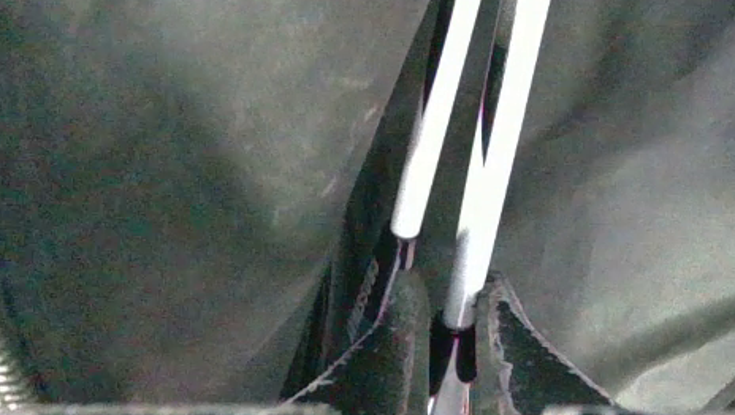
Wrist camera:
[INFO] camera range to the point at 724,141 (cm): 19.5
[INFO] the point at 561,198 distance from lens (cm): 20.8
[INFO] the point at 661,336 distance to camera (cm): 21.6
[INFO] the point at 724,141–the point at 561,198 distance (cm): 5.2
